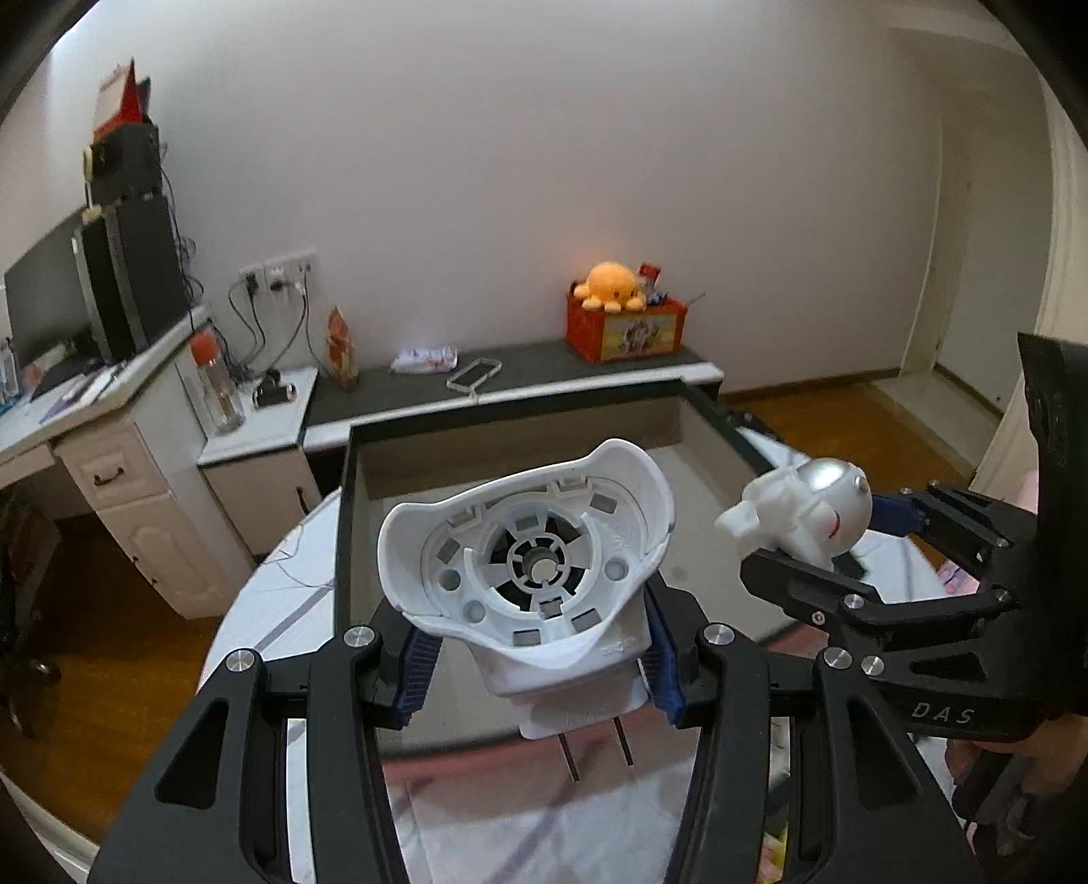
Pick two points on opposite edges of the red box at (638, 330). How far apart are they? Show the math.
Physical size ≈ 36.6 cm
Endpoints: (566, 327), (682, 332)
Apparent size = √((682 - 566)² + (332 - 327)²) = 116 px
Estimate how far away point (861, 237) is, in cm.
144.0
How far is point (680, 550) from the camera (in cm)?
27.0
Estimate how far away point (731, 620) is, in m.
0.222
